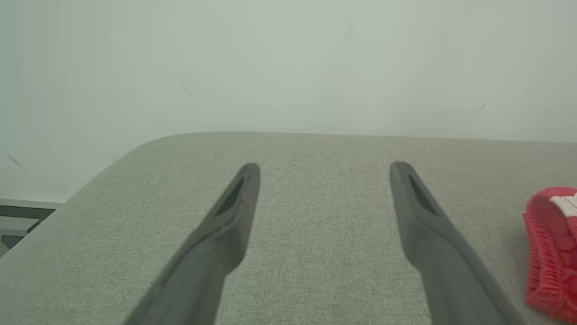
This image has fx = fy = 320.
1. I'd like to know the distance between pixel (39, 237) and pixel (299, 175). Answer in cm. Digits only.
26.8
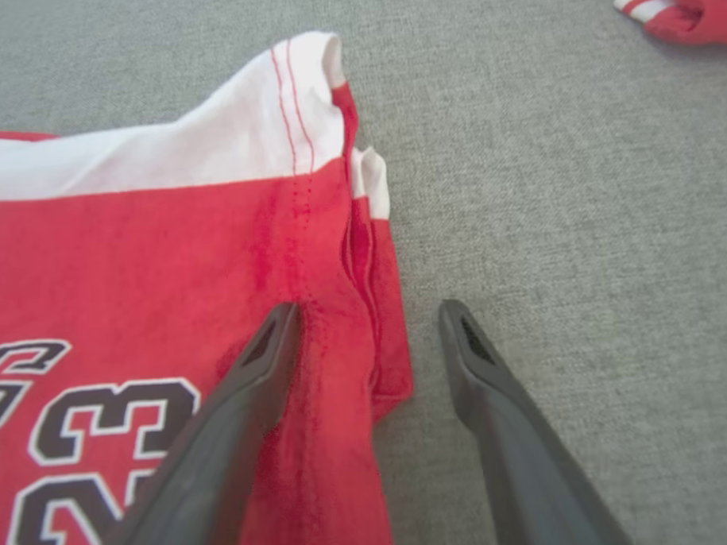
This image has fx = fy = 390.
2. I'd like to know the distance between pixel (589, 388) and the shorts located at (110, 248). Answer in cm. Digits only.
14.2
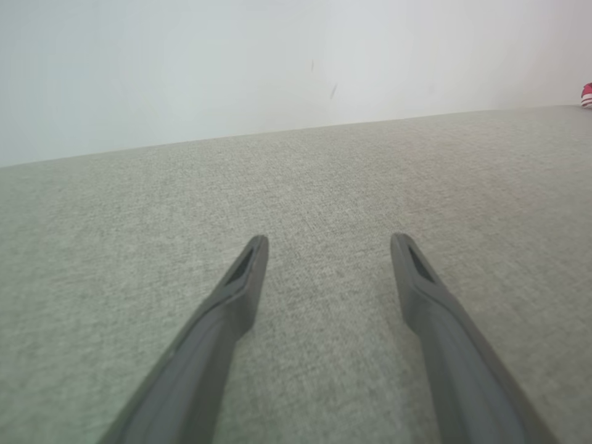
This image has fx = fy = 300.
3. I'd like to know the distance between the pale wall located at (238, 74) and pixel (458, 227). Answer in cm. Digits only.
36.7
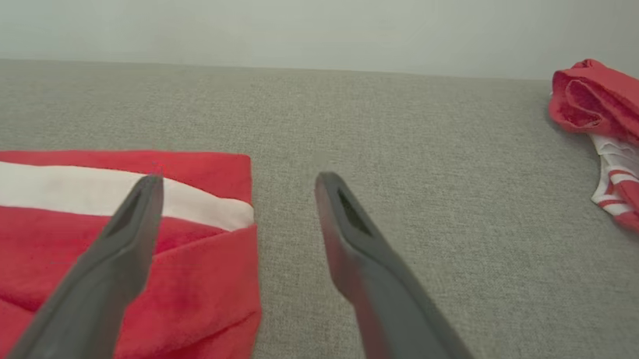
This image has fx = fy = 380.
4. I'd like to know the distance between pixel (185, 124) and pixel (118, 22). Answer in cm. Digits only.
35.2
